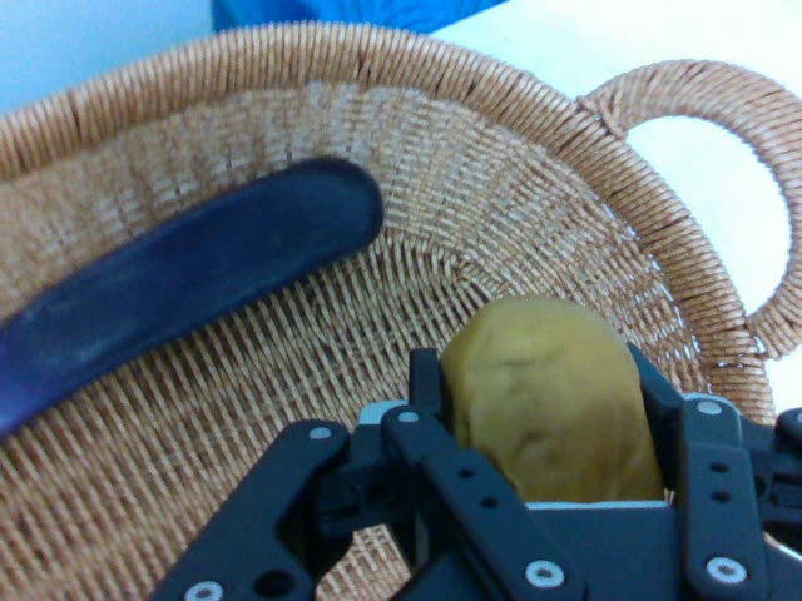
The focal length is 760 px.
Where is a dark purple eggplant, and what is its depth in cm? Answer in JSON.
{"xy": [189, 282], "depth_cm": 25.4}
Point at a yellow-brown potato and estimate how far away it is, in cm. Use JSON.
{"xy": [552, 401], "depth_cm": 15.2}
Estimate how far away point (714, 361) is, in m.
0.265
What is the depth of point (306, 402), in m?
0.287
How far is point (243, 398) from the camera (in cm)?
28.3
